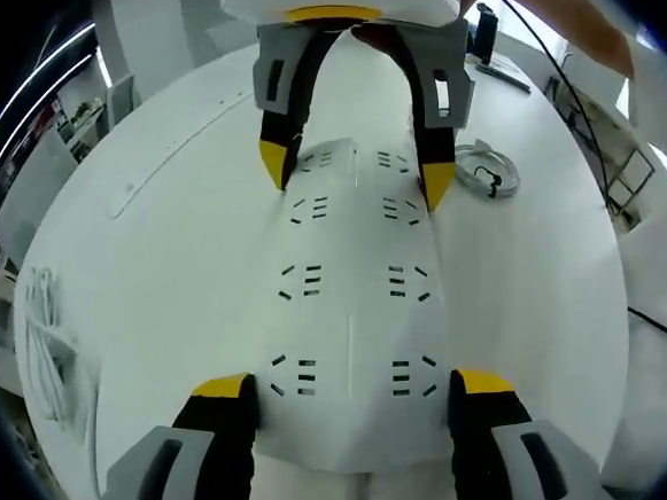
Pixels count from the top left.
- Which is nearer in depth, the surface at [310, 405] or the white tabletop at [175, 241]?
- the surface at [310, 405]
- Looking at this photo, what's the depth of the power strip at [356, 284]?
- roughly 10.8 cm
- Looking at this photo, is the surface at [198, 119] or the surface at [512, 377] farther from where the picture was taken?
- the surface at [198, 119]
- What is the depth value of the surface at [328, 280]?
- roughly 11.0 cm
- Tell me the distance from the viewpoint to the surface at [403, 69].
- roughly 9.5 cm
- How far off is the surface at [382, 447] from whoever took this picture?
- roughly 7.1 cm
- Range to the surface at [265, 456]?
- roughly 7.6 cm
